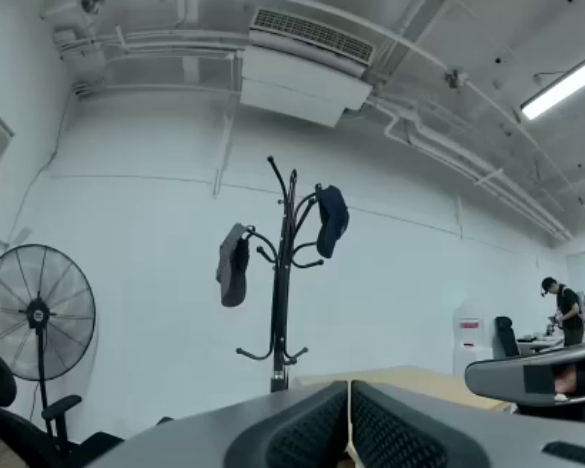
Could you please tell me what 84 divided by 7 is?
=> 84 divided by 7 is 12.
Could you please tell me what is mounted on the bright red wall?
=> The wall is actually white.
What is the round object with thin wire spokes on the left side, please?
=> It is a large fan with a wire guard.
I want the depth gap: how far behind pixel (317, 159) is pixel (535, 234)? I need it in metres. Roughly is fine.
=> 0.8
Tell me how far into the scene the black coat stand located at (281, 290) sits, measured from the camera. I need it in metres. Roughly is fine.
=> 0.7
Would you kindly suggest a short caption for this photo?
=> Caps hanging in a white-walled workspace
